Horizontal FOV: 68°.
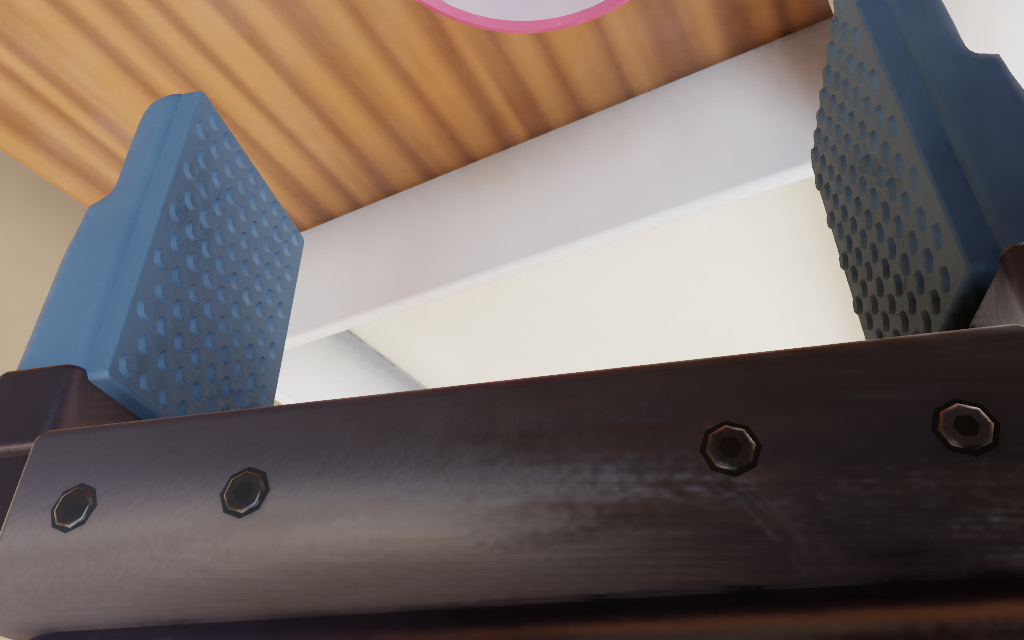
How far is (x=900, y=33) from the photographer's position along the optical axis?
0.094m

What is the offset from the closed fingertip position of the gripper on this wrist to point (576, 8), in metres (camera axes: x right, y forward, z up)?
(0.016, 0.087, 0.055)

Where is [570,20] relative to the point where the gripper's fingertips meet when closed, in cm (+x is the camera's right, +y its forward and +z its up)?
(1.5, 8.7, 5.2)

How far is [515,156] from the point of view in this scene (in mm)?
370

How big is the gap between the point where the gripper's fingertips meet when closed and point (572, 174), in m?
0.221

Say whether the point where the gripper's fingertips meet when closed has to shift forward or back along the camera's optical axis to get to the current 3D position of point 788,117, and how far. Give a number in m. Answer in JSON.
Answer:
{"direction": "forward", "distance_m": 0.173}

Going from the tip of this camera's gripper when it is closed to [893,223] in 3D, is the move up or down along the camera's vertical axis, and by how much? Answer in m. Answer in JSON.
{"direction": "down", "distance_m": 0.020}

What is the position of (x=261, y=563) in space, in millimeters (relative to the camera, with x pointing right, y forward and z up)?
(-22, 66, -21)

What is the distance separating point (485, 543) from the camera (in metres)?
0.063

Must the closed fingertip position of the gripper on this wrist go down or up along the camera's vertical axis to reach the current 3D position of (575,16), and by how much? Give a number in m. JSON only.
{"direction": "up", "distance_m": 0.053}

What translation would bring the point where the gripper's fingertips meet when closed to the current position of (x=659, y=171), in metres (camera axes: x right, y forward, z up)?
(0.060, 0.192, 0.030)

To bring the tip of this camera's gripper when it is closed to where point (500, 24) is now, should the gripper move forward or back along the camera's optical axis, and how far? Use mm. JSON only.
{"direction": "forward", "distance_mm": 89}

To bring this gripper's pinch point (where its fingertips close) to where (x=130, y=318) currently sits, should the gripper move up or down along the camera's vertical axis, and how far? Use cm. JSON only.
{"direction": "down", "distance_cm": 3.2}

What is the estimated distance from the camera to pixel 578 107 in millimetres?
357

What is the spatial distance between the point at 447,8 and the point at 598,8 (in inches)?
1.64

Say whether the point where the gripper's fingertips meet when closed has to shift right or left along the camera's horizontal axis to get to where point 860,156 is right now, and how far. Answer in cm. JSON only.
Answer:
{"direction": "right", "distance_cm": 4.6}

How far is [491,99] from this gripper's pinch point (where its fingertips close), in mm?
236

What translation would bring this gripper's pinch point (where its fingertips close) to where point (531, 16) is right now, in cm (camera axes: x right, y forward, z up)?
(0.4, 8.9, 5.4)
